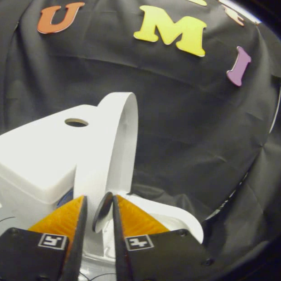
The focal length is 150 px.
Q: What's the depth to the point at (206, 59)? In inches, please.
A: 27.0 in.
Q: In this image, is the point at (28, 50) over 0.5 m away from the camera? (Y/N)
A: Y.
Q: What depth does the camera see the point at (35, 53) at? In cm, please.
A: 67.0 cm.
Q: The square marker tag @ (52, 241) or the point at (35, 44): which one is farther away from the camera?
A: The point at (35, 44).
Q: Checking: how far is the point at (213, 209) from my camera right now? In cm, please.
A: 102.0 cm.
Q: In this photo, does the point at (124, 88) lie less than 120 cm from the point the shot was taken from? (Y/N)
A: Y.
